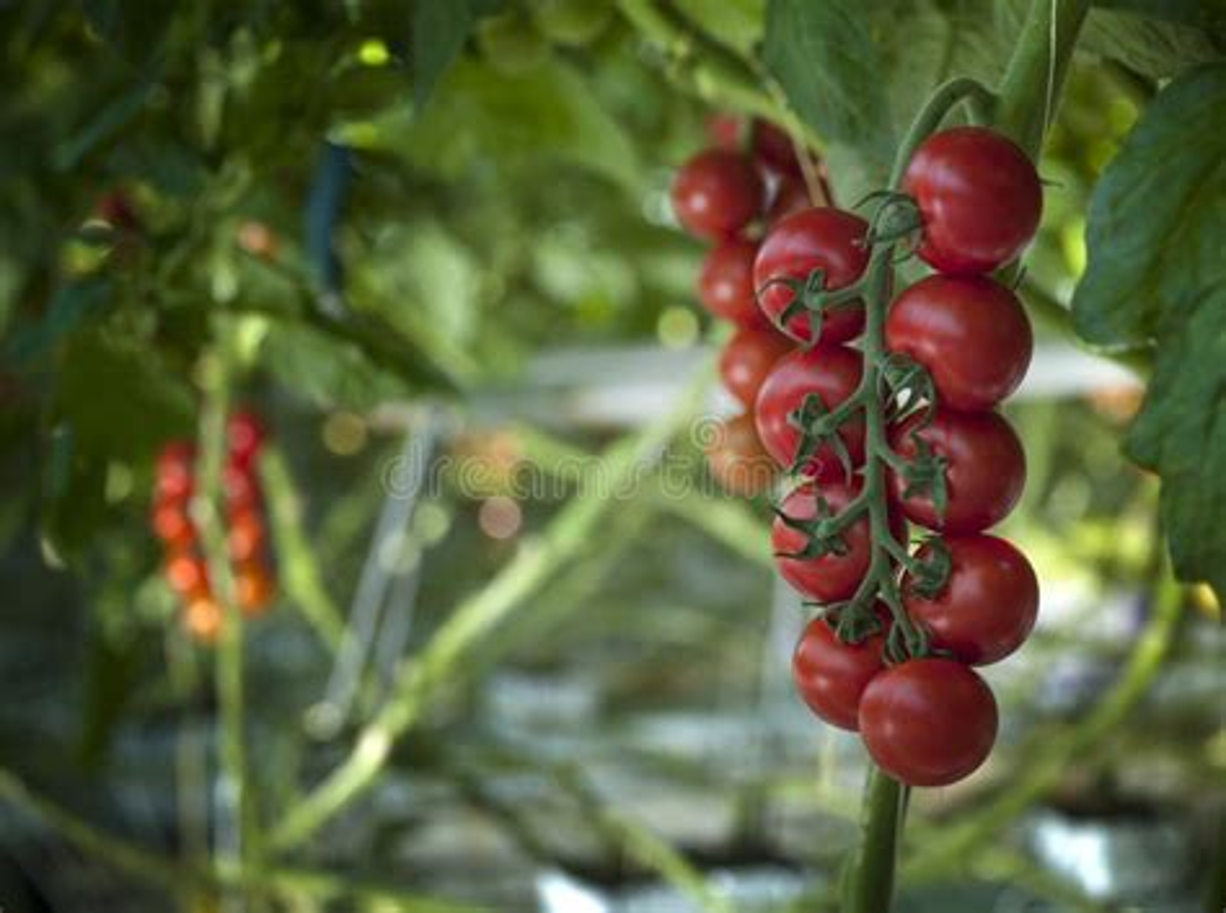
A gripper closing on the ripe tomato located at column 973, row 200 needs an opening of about 0.03 meters.
